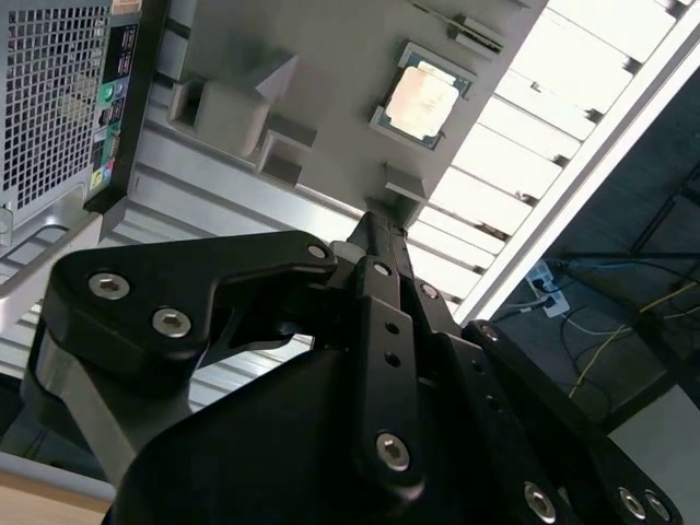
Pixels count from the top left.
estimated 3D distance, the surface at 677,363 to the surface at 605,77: 1283 mm
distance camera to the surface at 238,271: 91 mm
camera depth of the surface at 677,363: 1246 mm
